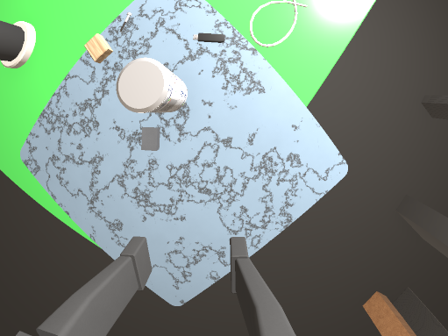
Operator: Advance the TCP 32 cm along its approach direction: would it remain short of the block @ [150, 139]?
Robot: no
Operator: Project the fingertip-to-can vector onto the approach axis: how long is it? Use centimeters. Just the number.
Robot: 10
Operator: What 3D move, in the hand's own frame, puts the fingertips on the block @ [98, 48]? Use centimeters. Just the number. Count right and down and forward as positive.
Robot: [-16, -19, +20]
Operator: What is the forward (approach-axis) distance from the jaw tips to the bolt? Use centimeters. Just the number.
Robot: 22
